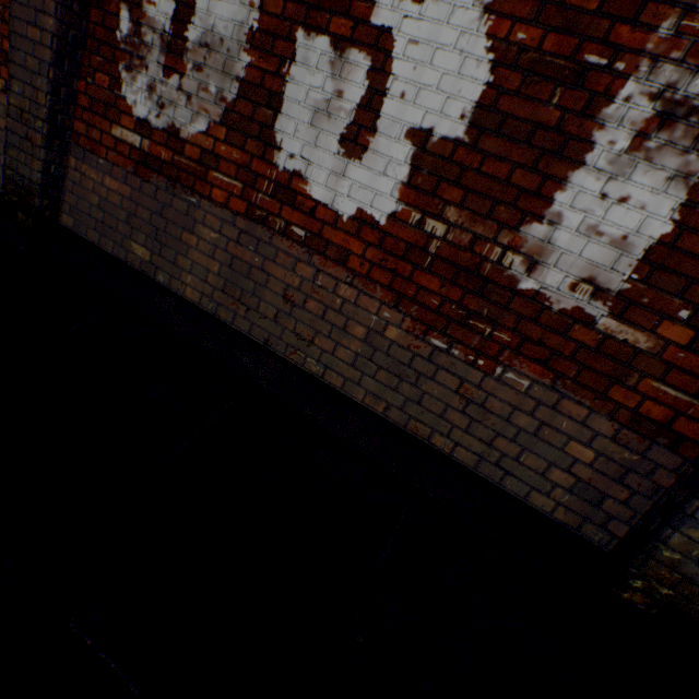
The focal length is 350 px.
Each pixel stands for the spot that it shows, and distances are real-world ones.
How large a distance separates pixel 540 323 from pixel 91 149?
135 inches

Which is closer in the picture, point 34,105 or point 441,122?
point 441,122

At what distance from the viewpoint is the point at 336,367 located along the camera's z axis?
2301 mm

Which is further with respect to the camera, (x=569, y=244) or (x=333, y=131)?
(x=333, y=131)

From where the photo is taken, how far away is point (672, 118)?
1.51 m

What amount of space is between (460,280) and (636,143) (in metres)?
0.94

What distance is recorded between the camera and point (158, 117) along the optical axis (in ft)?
7.98

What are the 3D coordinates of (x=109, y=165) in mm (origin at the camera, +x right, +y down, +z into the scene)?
(-1829, -1404, 2666)

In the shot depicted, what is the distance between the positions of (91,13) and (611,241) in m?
3.68

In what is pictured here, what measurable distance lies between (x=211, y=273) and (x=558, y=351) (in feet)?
7.45

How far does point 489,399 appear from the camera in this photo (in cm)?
200

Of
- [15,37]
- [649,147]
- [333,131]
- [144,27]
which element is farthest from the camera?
[15,37]

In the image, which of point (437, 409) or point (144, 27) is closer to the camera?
point (437, 409)

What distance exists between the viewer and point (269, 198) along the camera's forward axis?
7.38 ft

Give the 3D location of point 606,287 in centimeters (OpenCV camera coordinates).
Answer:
(126, -30, 171)

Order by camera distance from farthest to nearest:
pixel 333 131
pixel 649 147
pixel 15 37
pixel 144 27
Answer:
pixel 15 37
pixel 144 27
pixel 333 131
pixel 649 147

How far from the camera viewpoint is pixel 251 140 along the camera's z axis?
2.22 m

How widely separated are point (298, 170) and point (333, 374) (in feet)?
4.23

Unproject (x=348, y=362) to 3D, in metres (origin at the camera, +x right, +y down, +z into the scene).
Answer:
(0.00, 0.08, 2.26)

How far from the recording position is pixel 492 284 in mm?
1883

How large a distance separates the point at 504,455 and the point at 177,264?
8.47 feet

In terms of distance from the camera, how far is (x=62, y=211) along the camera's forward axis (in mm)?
2936

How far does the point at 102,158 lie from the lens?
268 cm
